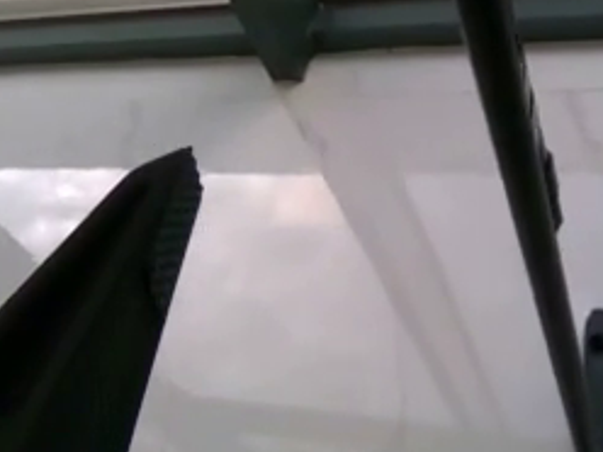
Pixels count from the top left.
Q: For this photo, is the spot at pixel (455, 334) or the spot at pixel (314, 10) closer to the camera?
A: the spot at pixel (455, 334)
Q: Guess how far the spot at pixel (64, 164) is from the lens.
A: about 1.308 meters
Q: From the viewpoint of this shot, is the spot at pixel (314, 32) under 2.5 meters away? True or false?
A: true
